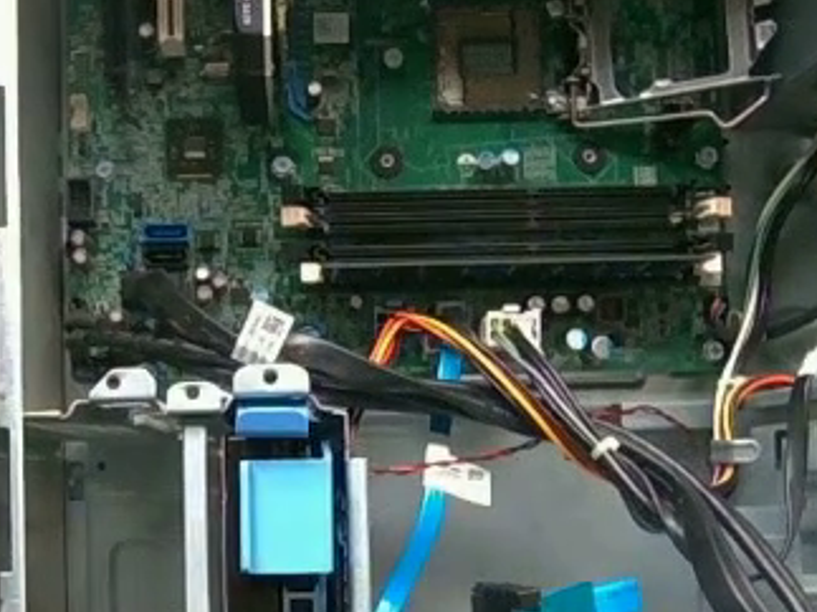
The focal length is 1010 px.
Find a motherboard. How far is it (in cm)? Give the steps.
Pixel: (337, 112)
Endpoints: (67, 102), (704, 107)
Span in pixels = sqrt((704 - 67)**2 + (107 - 102)**2) = 637 px
Actual span ~ 23.1 cm
Depth = focal length * actual span / span in pixels = 1010 * 23.1 / 637 = 36.6 cm
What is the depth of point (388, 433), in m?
0.328
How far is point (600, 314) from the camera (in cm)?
36.1
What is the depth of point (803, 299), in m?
0.377
